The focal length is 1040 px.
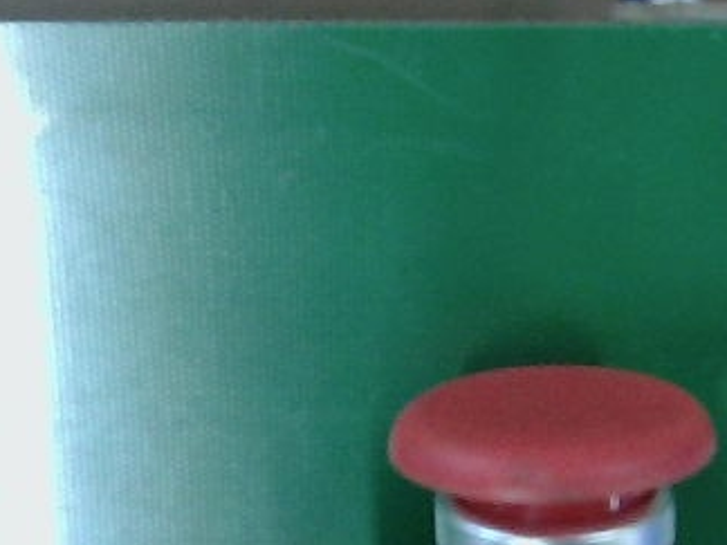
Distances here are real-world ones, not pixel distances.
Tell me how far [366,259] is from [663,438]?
0.155 feet

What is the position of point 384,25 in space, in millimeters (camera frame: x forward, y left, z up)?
(140, -3, 33)

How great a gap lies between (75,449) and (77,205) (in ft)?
0.115

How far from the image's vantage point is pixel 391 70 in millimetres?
141

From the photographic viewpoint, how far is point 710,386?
0.141 meters

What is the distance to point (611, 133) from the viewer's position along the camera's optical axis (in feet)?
0.455

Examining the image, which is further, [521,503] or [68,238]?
[68,238]

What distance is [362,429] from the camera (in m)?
0.148

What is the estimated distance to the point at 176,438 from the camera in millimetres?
151

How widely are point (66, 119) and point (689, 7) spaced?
8.6cm

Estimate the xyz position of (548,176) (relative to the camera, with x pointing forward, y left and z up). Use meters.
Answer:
(0.140, -0.025, 0.013)

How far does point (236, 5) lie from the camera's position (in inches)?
8.46

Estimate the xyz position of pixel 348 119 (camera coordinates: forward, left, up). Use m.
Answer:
(0.143, 0.002, 0.021)

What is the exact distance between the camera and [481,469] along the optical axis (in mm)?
124

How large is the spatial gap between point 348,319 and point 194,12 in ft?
0.317

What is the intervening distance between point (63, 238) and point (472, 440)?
0.212ft

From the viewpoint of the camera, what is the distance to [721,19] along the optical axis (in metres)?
0.137

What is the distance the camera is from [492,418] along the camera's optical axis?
0.427 ft

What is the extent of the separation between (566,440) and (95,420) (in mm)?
69

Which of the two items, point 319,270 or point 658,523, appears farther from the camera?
point 319,270

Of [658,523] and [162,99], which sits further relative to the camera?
[162,99]
